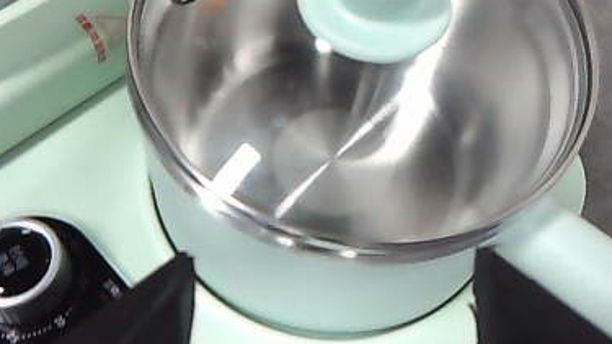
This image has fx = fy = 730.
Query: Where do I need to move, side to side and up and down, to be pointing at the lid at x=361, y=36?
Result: Right 0.8 cm, up 1.0 cm
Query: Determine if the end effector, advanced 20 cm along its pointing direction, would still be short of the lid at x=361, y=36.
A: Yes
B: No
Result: B
